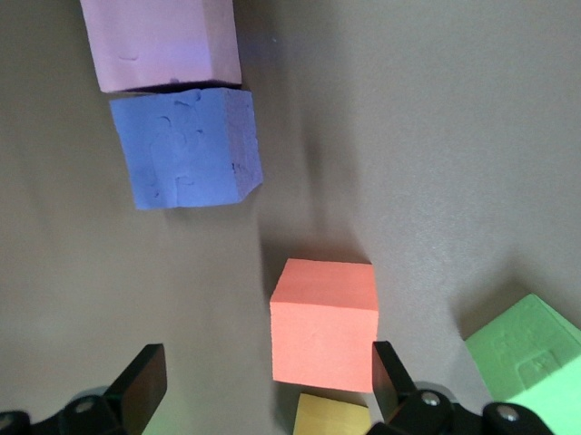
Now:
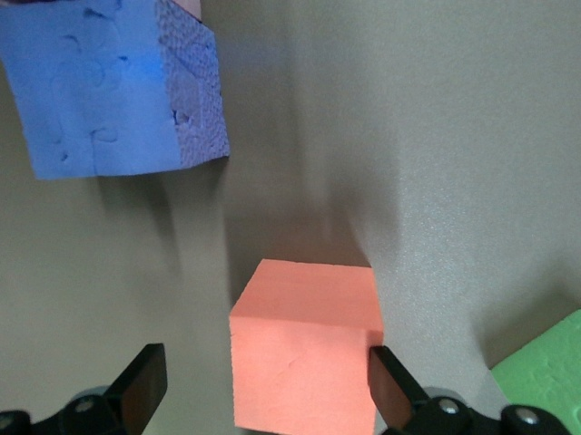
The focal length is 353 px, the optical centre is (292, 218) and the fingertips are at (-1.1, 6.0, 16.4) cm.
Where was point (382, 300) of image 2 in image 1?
[380, 288]
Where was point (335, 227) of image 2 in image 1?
[343, 234]
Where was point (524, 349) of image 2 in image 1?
[489, 325]
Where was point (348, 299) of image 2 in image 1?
[354, 288]
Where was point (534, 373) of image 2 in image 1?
[494, 342]
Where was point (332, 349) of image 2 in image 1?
[343, 324]
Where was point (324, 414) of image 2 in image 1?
[337, 370]
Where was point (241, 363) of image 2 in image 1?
[278, 335]
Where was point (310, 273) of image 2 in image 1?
[325, 269]
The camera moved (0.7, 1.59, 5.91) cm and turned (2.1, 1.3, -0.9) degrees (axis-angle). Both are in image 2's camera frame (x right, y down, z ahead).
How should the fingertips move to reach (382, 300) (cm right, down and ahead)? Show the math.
Same point in image 1: (380, 288)
Lens distortion: small
With the camera's turn undone = (380, 288) rotated by (-2.1, -1.3, 0.9) degrees = (371, 302)
Disparity in x = 371 - 382 = -11 px
Pixels from centre = 371 - 292 = 79 px
Depth = (focal length · move right - pixels from centre · move ahead) / disparity = (353 · 0.7 - 79 · 5.91) / (-11) = (247.1 - 466.89) / (-11) = -219.79 / (-11) = 20.0 cm
Right of the camera = (x - centre x) · depth / focal length = (382 - 292) · 20.0 / 353 = 5.1 cm
Down from the camera = (y - centre y) · depth / focal length = (300 - 218) · 20.0 / 353 = 4.6 cm
From the fingertips = (right, down, depth) - fingertips = (5.1, 4.6, 20.0) - (-1.1, 6.0, 16.4) = (6.2, -1.4, 3.6) cm
Would closing now pinch that exact spot? no
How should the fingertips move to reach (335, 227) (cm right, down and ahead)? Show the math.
Same point in image 1: (343, 234)
Lens distortion: small
With the camera's turn undone = (343, 234) rotated by (-2.1, -1.3, 0.9) degrees = (335, 248)
Disparity in y = 248 - 227 = 21 px
Pixels from centre = 248 - 218 = 30 px
Depth = (focal length · move down - pixels from centre · move ahead) / disparity = (353 · 1.59 - 30 · 5.91) / 21 = (561.27 - 177.3) / 21 = 383.97 / 21 = 18.3 cm
Right of the camera = (x - centre x) · depth / focal length = (335 - 292) · 18.3 / 353 = 2.2 cm
Down from the camera = (y - centre y) · depth / focal length = (227 - 218) · 18.3 / 353 = 0.5 cm
From the fingertips = (right, down, depth) - fingertips = (2.2, 0.5, 18.3) - (-1.1, 6.0, 16.4) = (3.3, -5.5, 1.9) cm
Would closing now pinch that exact spot? no
